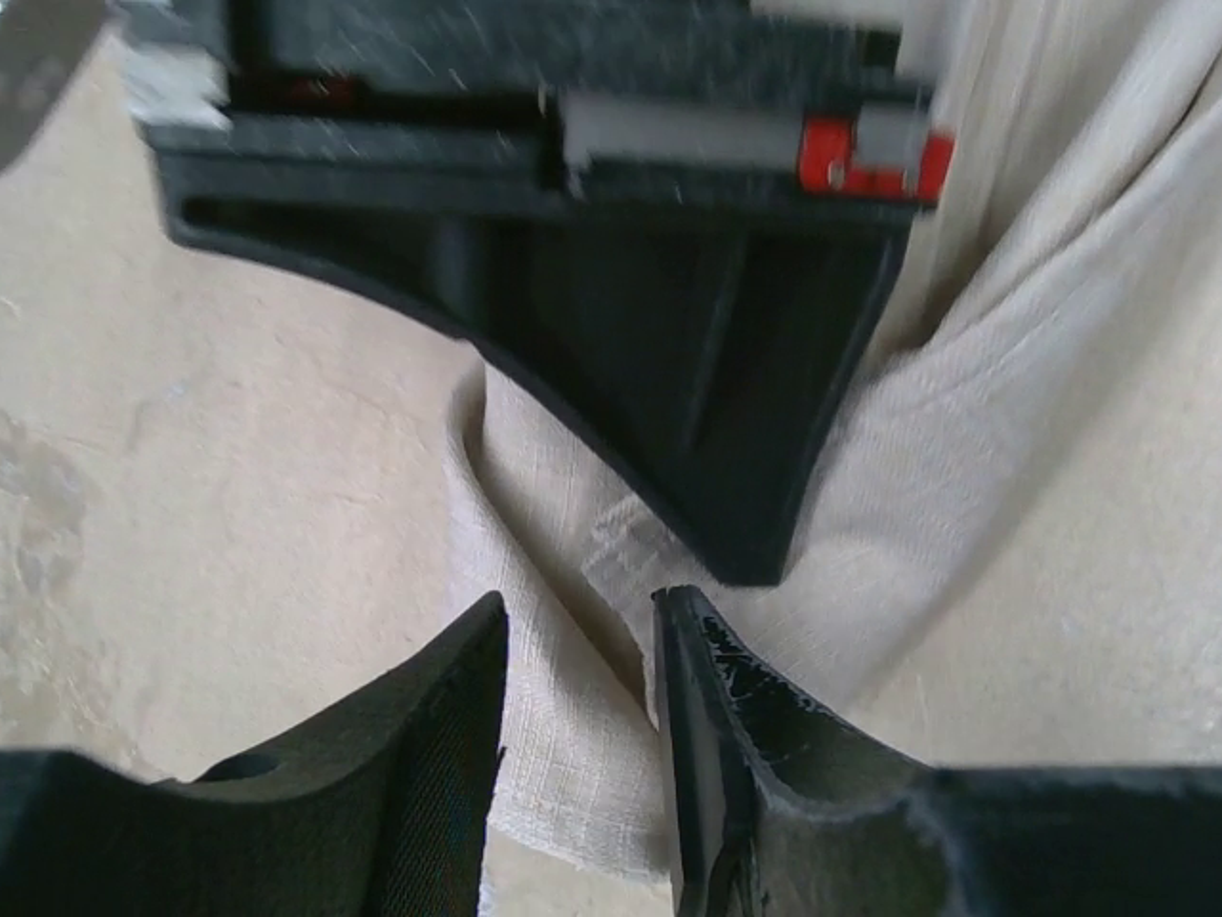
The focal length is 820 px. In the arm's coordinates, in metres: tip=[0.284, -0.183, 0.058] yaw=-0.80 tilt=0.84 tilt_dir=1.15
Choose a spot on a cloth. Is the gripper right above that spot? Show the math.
Cloth: at (1121, 106)
Going straight down, the gripper lands at: (649, 577)
Gap right in the image ≈ 0.086 m
Gap up in the image ≈ 0.088 m
Image right, in the arm's axes = (cos(yaw), sin(yaw)) = (cos(-0.80), sin(-0.80)) = (0.697, -0.717)
Image up, in the arm's axes = (-sin(yaw), cos(yaw)) = (0.717, 0.697)
Move = gap right × image right + gap up × image up = 0.086 × (0.697, -0.717) + 0.088 × (0.717, 0.697) = (0.123, 0.000) m
Target = tip + move = (0.284, -0.183) + (0.123, 0.000) = (0.407, -0.183) m
Distance to move = √(0.123² + 0.000²) = 0.123 m
Lined up (within 0.02 m)? 0.123 ≥ 0.02, so no
